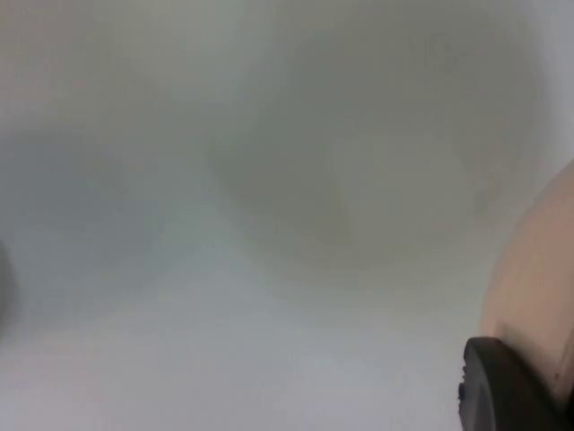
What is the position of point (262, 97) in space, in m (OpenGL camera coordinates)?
(-0.011, 0.050, -0.214)

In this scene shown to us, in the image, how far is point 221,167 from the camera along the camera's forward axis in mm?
215

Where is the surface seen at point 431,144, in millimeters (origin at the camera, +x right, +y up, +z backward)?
(59, 34, -232)

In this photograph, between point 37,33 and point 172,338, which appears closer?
point 37,33

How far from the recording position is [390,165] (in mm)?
229

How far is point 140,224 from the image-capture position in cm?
21.2

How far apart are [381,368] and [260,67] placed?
0.138 meters

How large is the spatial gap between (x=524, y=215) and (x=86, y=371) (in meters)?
0.192

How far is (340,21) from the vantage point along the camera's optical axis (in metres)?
0.215

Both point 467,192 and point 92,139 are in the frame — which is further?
point 467,192

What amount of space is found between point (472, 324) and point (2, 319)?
0.194 m

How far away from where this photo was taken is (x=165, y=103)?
0.677ft

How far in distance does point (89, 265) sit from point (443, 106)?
155 millimetres

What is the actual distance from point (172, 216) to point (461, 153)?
0.123 meters

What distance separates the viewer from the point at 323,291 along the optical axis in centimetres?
23.2

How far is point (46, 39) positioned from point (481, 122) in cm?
17.2

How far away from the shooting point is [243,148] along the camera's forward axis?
21.5 cm

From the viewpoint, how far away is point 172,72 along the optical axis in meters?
0.205

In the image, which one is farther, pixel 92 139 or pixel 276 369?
pixel 276 369

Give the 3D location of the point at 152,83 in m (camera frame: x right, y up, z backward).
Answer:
(-0.051, 0.052, -0.204)

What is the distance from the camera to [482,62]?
23.0 cm
